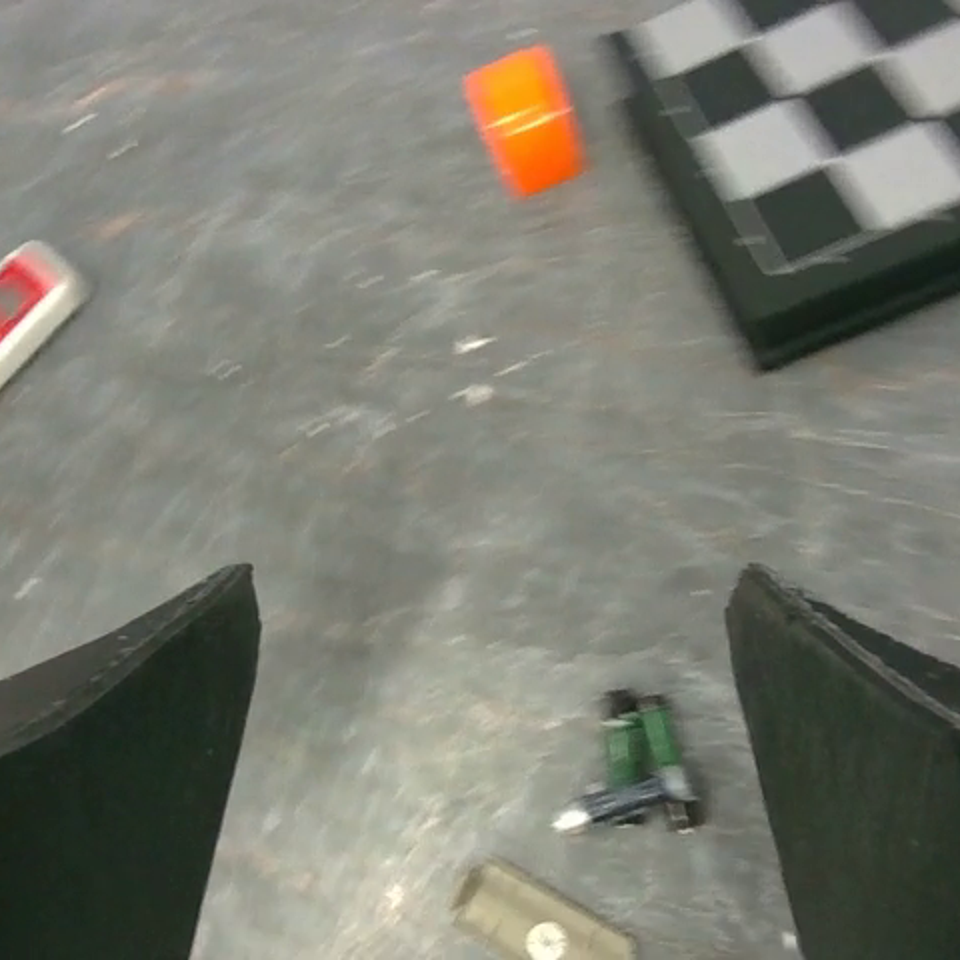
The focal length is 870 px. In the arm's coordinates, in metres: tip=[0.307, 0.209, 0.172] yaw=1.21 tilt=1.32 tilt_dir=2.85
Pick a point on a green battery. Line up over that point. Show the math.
Green battery: at (657, 709)
Going straight down, the gripper lands at: (622, 721)
Gap right in the picture ≈ 0.011 m
Gap up in the picture ≈ 0.004 m
Picture right, in the arm's axes = (cos(yaw), sin(yaw)) = (cos(1.21), sin(1.21)) = (0.353, 0.936)
Picture up, in the arm's axes = (-sin(yaw), cos(yaw)) = (-0.936, 0.353)
Move = gap right × picture right + gap up × picture up = 0.011 × (0.353, 0.936) + 0.004 × (-0.936, 0.353) = (0.000, 0.012) m
Target = tip + move = (0.307, 0.209) + (0.000, 0.012) = (0.307, 0.221) m
Length of the move = √(0.000² + 0.012²) = 0.012 m
Lined up before moving (within 0.02 m)? 0.012 < 0.02, so yes
